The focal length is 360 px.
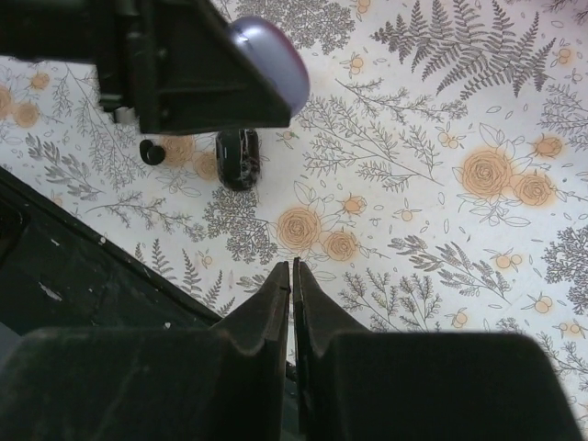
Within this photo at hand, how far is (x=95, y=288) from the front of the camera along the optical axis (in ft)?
1.181

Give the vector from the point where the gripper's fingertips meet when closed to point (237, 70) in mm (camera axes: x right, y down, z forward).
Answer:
(-28, -99, 36)

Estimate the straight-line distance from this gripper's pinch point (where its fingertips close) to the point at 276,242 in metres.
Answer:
0.187

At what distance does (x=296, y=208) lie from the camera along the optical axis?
33.5 cm

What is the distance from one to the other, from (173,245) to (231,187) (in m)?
0.084

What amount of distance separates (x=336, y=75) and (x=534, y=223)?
21.8 centimetres

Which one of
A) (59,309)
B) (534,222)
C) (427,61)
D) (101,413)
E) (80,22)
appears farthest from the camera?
(59,309)

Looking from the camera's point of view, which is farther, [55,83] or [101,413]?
[55,83]

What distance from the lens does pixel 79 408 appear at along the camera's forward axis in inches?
1.16

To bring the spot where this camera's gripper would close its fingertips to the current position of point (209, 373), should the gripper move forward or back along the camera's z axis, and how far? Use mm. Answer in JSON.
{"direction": "back", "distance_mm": 109}

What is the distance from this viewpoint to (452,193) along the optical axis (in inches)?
12.45

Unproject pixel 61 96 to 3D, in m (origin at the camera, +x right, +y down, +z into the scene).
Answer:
(-0.247, -0.136, 0.378)

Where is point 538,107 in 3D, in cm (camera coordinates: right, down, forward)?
(21.3, -10.2, 31.1)

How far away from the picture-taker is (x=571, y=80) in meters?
0.308

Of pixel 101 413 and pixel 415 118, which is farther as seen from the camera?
pixel 415 118

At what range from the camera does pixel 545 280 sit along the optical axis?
0.301m

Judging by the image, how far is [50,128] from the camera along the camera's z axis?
0.377 meters

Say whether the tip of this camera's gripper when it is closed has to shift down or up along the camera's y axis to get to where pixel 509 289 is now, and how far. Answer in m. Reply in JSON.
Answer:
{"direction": "down", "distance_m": 0.036}

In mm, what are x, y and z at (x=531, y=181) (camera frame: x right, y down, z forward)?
(204, -37, 308)

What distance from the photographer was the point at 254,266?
0.337m

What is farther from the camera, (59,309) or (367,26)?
(59,309)

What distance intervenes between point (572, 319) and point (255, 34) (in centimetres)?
32.7

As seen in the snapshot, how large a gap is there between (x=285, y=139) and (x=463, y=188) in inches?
6.55

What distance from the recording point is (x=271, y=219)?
0.337 m

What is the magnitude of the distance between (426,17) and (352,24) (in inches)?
2.67

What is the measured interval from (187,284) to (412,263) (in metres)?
0.209

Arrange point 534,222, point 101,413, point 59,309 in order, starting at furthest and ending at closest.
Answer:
point 59,309 → point 534,222 → point 101,413
